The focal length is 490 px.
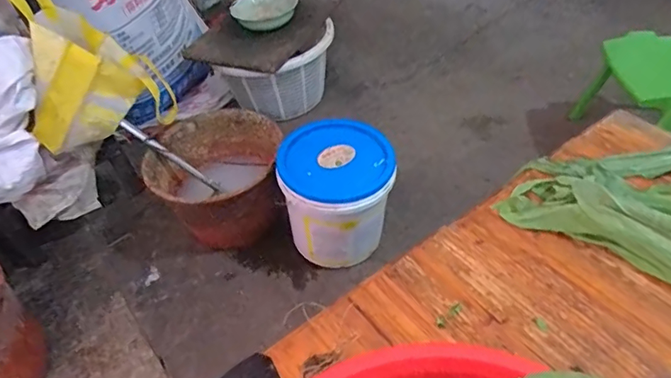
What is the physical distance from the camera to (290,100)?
5.089 ft

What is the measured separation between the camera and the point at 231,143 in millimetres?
1353

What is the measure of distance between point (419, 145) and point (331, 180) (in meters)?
0.490

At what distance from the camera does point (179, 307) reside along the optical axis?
116.2cm

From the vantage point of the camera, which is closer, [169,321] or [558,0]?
[169,321]

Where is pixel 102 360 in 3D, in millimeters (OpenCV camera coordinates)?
(-518, 380, 1095)

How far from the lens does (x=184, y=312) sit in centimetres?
116.1

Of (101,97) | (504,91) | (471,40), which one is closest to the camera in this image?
(101,97)

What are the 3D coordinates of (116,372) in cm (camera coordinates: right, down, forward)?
(-47.8, 40.0, 107.5)

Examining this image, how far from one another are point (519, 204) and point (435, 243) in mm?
110

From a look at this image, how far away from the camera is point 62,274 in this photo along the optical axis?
4.279 feet

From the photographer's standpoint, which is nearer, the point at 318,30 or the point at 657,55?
the point at 657,55

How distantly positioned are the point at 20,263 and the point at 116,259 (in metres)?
0.235

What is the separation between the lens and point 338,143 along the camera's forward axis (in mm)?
1085

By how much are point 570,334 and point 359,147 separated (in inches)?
26.40

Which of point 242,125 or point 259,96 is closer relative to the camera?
point 242,125

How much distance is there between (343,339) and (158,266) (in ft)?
3.004

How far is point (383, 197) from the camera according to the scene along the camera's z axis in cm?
103.6

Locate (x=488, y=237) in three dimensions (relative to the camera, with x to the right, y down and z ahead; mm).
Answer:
(170, 53, 545)

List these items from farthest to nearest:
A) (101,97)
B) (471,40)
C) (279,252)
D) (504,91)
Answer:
(471,40)
(504,91)
(279,252)
(101,97)

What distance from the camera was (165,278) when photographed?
4.093 ft

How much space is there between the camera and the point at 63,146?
1.085m

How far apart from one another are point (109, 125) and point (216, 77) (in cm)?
65.0
